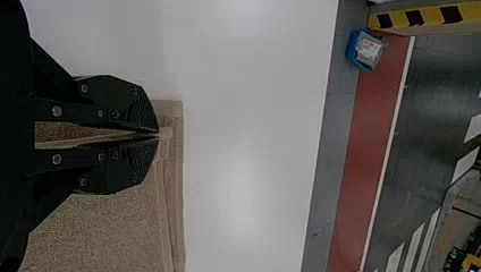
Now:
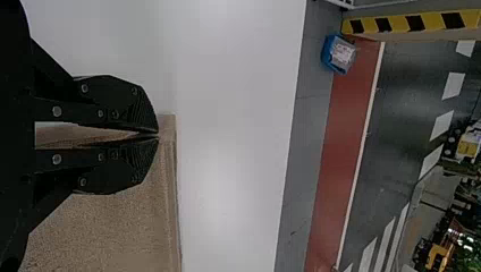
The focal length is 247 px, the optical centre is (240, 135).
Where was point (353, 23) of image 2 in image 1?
[380, 17]
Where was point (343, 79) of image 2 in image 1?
[369, 76]
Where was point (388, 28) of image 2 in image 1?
[420, 22]
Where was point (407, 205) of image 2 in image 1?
[438, 211]
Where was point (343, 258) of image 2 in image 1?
[367, 264]
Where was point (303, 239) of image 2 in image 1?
[325, 242]
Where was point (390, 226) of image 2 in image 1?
[419, 232]
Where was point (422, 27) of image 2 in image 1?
[458, 19]
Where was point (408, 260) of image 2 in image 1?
[439, 269]
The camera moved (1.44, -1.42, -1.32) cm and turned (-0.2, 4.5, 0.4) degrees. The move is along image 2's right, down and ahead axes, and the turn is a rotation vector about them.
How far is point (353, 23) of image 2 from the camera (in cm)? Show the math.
In image 1: (380, 17)
Lens distortion: small
Without the rotation = (380, 17) rotated by (0.2, -4.5, -0.4) degrees = (355, 20)
Parallax in y = 20 - 23 = -3 px, too small to triangulate
Estimated depth ≈ 184.4 cm
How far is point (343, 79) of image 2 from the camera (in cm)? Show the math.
In image 1: (369, 76)
Lens distortion: small
Without the rotation = (369, 76) rotated by (0.2, -4.5, -0.4) degrees = (345, 76)
Parallax in y = 76 - 79 = -3 px, too small to triangulate
Estimated depth ≈ 214.7 cm
